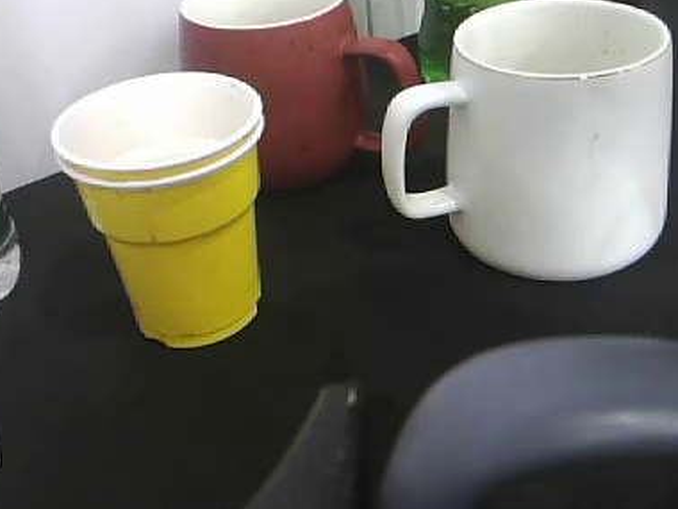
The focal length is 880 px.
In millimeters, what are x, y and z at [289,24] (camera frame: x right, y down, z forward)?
(-21, -99, 373)

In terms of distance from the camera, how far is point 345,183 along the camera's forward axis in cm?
40.7

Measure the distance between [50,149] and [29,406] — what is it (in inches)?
7.20

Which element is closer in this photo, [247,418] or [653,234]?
[247,418]

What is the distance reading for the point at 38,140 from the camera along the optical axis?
1.457 ft

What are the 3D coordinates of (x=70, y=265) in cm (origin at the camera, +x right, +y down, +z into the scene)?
(-11.2, 0.4, 37.3)

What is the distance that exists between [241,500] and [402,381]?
0.067 meters

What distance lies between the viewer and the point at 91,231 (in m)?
0.392

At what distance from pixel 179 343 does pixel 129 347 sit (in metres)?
0.019

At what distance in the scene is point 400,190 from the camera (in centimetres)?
33.8

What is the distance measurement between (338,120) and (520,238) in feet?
0.372

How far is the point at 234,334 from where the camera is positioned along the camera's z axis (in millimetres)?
324

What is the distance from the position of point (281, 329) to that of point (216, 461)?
0.206 feet

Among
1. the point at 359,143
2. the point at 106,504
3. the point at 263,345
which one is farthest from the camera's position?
the point at 359,143

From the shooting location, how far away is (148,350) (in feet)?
1.055

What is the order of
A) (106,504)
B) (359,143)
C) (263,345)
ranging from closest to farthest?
1. (106,504)
2. (263,345)
3. (359,143)

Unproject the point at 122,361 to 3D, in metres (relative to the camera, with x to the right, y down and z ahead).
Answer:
(-0.077, 0.038, 0.318)

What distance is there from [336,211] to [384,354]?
0.098 m

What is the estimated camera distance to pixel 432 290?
335mm

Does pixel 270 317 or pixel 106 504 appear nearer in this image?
pixel 106 504

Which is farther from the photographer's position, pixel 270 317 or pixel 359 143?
pixel 359 143

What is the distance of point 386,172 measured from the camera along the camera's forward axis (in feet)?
1.102

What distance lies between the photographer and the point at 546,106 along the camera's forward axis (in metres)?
0.303
